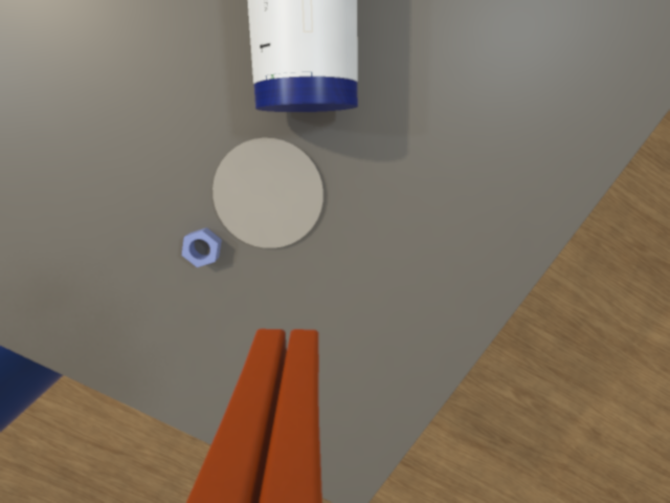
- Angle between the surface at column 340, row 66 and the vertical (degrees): 50
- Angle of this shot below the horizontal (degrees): 75
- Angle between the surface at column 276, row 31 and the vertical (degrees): 64
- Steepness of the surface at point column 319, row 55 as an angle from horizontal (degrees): 16
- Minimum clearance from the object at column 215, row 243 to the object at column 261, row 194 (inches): 0.4
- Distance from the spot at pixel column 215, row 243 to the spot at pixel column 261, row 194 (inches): 2.0
